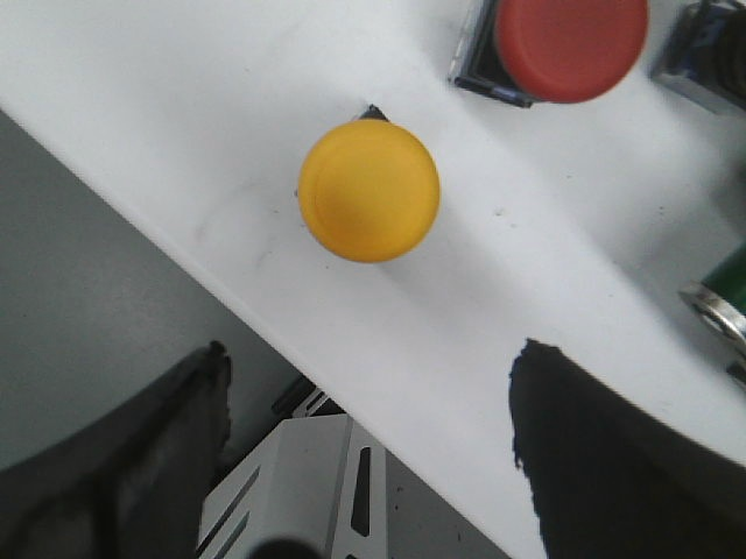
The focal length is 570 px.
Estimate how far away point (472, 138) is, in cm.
22.3
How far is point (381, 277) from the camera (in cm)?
23.5
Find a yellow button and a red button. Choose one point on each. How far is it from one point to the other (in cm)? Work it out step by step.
Yellow button: pixel (368, 189), depth ≈ 15.0 cm
Red button: pixel (565, 49), depth ≈ 14.3 cm
Gap across the image ≈ 6.0 cm
Depth gap = 15.0 − 14.3 = 0.7 cm
Distance = √(gap across the image² + depth gap²) = √(6.0² + 0.7²) = 6.0 cm
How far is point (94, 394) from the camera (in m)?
1.063
